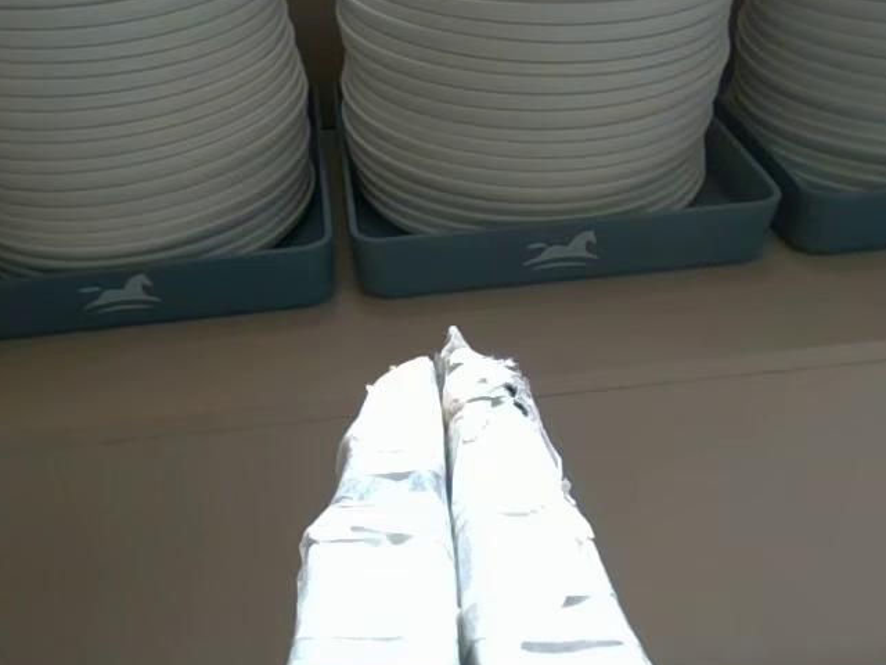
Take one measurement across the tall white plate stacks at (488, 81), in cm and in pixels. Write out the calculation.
Real size ≈ 21.9 cm
Endpoints: (341, 81), (719, 81)
Size in pixels = 719 − 341 = 378 px
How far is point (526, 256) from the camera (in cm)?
51.5
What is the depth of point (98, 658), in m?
0.608
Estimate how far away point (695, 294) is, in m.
0.512
